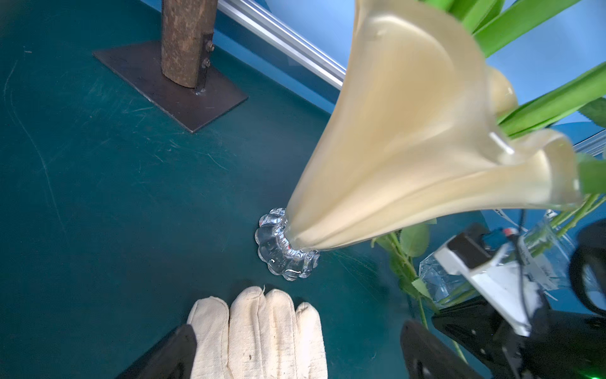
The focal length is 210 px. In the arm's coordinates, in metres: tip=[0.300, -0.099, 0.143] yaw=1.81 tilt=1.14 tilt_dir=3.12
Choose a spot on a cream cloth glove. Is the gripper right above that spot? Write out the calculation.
Cream cloth glove: pixel (262, 334)
Going straight down, the gripper lands at: (230, 339)
Offset right in the picture ~ 0.029 m
Offset up in the picture ~ 0.003 m
Picture right, in the arm's axes = (cos(yaw), sin(yaw)) = (cos(1.81), sin(1.81)) = (-0.237, 0.972)
Picture up, in the arm's axes = (-sin(yaw), cos(yaw)) = (-0.972, -0.237)
Move = offset right * picture right + offset up * picture up = 0.029 * (-0.237, 0.972) + 0.003 * (-0.972, -0.237) = (-0.010, 0.027) m
New position = tip + move = (0.300, -0.099) + (-0.010, 0.027) = (0.290, -0.072) m
Distance to move = sqrt((-0.010)**2 + 0.027**2) = 0.029 m
Lined up (within 0.02 m)? 0.029 >= 0.02, so no
